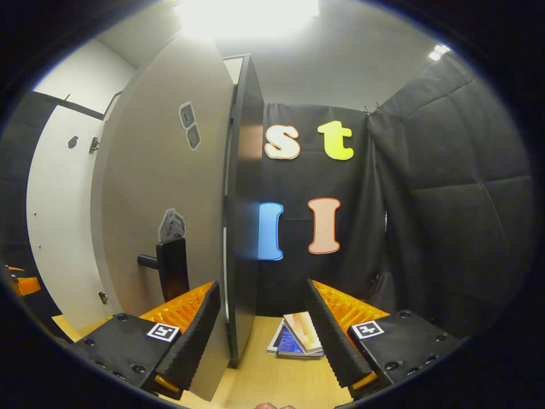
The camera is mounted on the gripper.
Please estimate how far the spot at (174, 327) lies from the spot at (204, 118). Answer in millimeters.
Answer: 251 millimeters
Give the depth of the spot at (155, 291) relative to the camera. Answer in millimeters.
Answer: 116 millimeters
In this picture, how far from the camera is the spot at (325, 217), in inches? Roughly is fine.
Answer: 33 inches
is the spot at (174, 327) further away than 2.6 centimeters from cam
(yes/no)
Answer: Yes
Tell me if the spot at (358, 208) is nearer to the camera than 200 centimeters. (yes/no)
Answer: Yes
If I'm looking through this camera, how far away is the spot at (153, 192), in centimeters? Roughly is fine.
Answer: 13 centimeters
